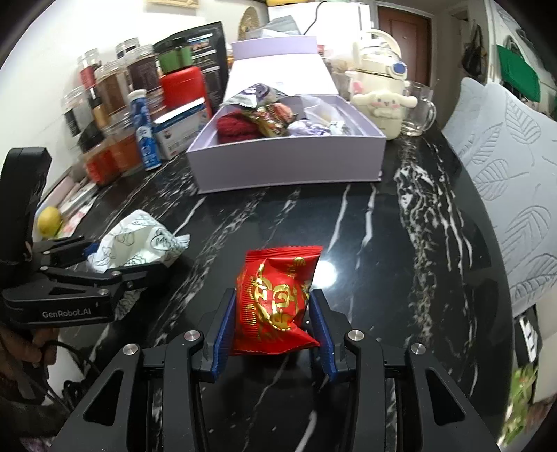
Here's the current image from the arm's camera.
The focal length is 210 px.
In this image, the depth of the surface at (208, 105) is roughly 40.7 cm.
From the viewpoint of this photo, the surface at (203, 199) is 24.4 cm away.
Of the two, the surface at (251, 419) and the surface at (102, 138), the one nearest the camera is the surface at (251, 419).
In camera coordinates, the surface at (295, 345) has a depth of 8.9 cm.
